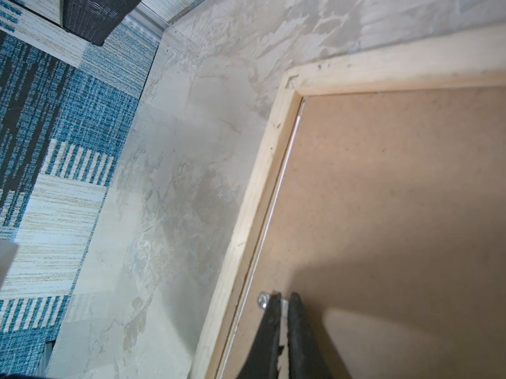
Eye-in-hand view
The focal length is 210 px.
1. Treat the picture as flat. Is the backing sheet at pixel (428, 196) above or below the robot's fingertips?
In the picture, the backing sheet at pixel (428, 196) is above the robot's fingertips.
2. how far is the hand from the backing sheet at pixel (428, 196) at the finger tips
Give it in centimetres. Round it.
The distance separating the backing sheet at pixel (428, 196) from the fingertips is 7 centimetres.
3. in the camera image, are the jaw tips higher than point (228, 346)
Yes.
